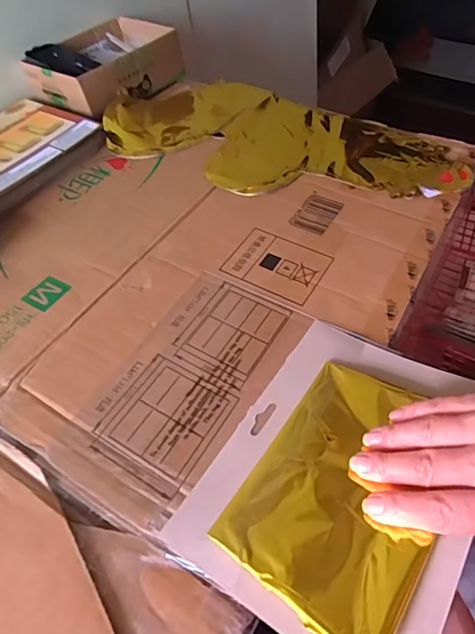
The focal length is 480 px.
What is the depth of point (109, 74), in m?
0.663
